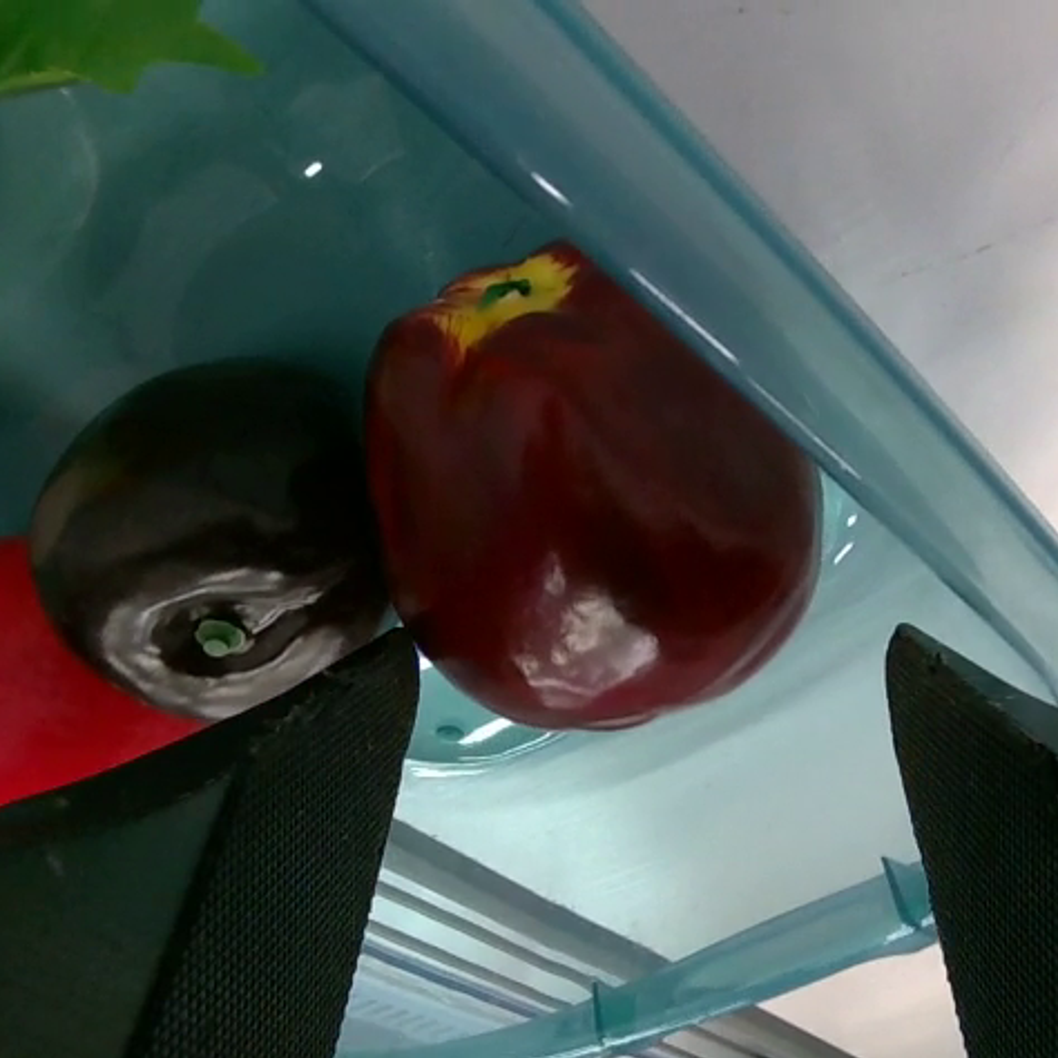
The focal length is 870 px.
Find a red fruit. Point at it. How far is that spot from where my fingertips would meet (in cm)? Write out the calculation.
Where the fingertips would meet: pixel (643, 635), depth ≈ 14.9 cm
Red fruit: pixel (599, 523), depth ≈ 12.3 cm
Ahead = object depth − fingertip depth = 12.3 − 14.9 = -2.6 cm
Right of the fingertips ≈ -0.6 cm
Down from the fingertips ≈ -1.9 cm
Straight-line distance = √(ahead² + right² + down²) = √((-2.6)² + (-0.6)² + (-1.9)²) = 3.3 cm
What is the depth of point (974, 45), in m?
0.148
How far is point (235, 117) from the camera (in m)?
0.144
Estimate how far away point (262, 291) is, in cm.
16.7
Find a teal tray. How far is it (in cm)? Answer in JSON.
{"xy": [202, 217], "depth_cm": 15.6}
